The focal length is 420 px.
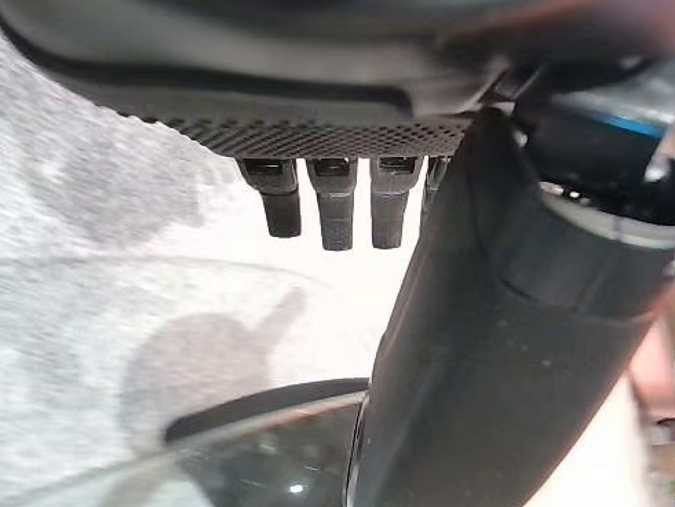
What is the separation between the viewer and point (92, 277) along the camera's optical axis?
48.6cm

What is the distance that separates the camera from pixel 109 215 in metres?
0.514

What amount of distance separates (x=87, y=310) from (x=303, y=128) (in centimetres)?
48.1

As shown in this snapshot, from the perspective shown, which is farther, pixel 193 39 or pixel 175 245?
pixel 175 245

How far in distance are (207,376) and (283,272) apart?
203 millimetres

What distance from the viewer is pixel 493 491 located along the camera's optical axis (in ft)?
0.239

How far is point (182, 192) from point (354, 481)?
55.6 cm

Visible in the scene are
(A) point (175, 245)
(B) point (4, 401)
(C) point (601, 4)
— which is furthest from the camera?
(A) point (175, 245)

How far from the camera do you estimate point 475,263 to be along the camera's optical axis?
0.184 ft

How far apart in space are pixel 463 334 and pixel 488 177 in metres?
0.023

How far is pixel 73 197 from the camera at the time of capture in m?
0.490

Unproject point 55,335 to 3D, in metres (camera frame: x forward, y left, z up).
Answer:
(0.448, 0.291, -0.086)

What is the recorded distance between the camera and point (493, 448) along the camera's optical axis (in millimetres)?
67

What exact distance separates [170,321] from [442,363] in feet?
1.732

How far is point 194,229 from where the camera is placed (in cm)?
58.8

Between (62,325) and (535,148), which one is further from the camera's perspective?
(62,325)

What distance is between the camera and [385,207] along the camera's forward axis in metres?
0.175

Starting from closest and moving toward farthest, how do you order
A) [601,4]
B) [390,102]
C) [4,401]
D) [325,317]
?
[601,4]
[390,102]
[4,401]
[325,317]

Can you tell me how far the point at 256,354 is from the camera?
2.013ft

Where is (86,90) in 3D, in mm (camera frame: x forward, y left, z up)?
(63, 35, 23)

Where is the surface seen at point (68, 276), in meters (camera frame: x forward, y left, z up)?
(0.470, 0.290, -0.026)

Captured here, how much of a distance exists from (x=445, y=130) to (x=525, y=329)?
0.044 meters

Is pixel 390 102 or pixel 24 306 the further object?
pixel 24 306
